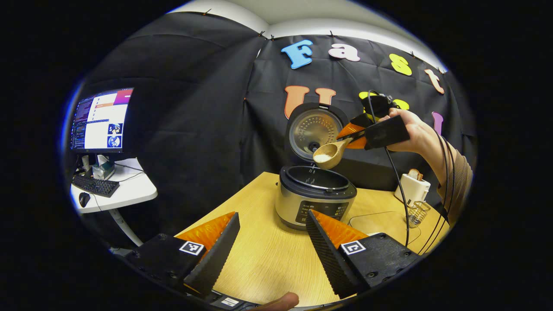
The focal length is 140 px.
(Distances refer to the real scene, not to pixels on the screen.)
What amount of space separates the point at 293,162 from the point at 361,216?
1.187ft

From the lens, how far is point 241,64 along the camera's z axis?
2.473 ft

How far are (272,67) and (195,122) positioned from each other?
2.317 feet

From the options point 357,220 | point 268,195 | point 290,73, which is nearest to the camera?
point 357,220

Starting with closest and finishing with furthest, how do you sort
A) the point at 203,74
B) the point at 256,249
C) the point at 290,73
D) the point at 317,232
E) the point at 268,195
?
the point at 317,232 → the point at 256,249 → the point at 268,195 → the point at 203,74 → the point at 290,73

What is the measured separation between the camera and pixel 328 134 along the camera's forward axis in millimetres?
448

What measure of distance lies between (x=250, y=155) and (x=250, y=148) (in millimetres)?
54

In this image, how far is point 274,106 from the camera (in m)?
0.811

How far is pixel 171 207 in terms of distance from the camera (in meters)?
0.637

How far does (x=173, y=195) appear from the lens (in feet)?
2.124

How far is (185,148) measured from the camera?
0.669m

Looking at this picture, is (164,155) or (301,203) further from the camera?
(164,155)

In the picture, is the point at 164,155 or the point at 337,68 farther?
the point at 337,68

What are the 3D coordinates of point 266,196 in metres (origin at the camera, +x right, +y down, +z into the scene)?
(-0.035, 0.175, 0.511)

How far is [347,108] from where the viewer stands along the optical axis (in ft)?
2.174

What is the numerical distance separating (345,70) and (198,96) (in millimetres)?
930

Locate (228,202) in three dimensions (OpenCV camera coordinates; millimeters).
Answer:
(-159, 173, 416)

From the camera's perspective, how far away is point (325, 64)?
679 mm

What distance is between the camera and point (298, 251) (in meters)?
0.232

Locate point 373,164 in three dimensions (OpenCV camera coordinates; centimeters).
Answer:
(56.0, 5.0, 64.1)

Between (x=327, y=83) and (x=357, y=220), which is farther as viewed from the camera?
(x=327, y=83)

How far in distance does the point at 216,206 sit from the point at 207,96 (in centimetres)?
84.5

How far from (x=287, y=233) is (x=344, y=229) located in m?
0.254
